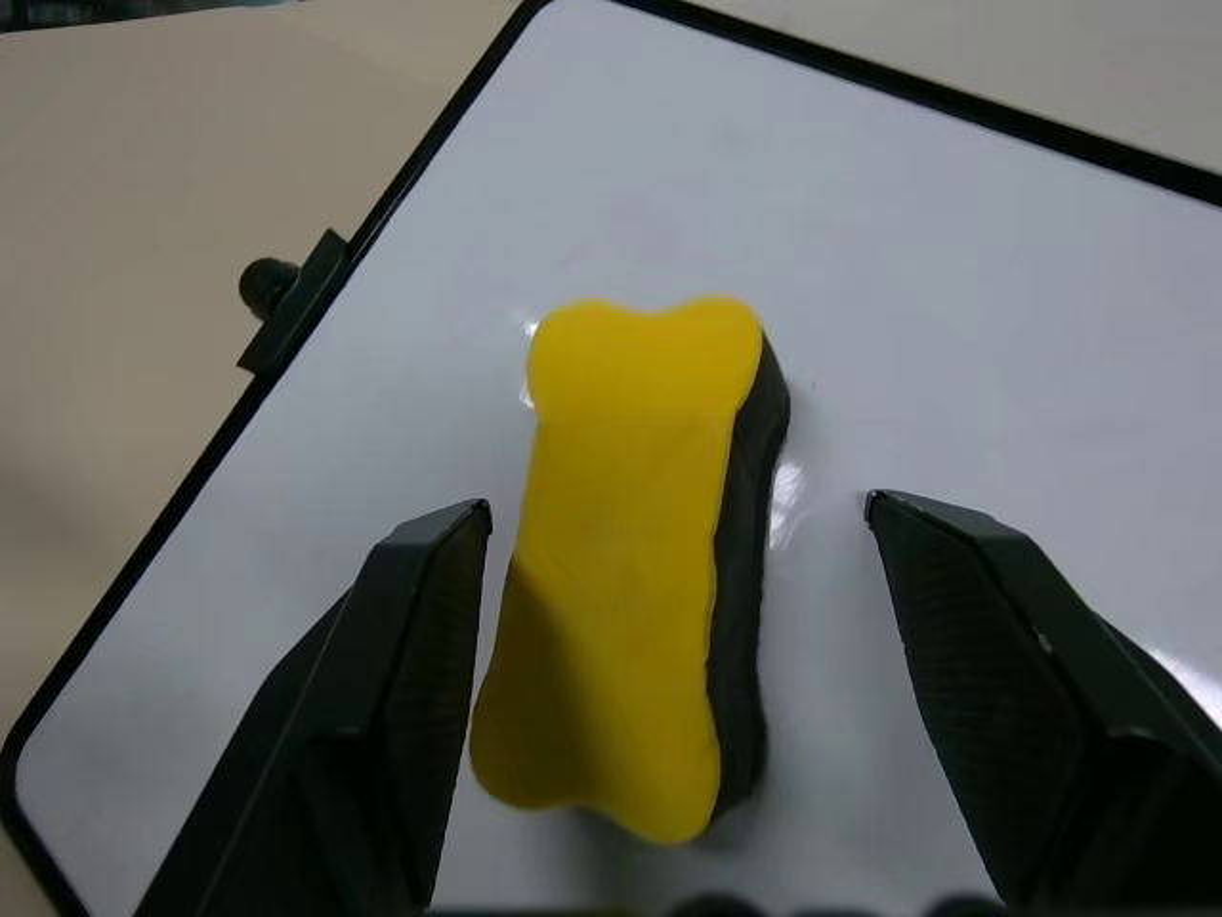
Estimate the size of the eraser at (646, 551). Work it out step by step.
Physical size ~ 6.9 cm
Endpoints: (606, 816), (684, 304)
Size in pixels = sqrt((684 - 606)**2 + (816 - 304)**2) = 518 px
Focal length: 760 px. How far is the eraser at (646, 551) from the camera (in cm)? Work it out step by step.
Distance = focal length * physical size / size in pixels = 760 * 6.9 / 518 = 10.1 cm
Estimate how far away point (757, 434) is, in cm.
10.9
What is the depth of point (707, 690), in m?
0.092
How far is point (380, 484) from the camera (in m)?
0.136
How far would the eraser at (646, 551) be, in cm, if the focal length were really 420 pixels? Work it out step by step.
Distance = focal length * physical size / size in pixels = 420 * 6.9 / 518 = 5.6 cm
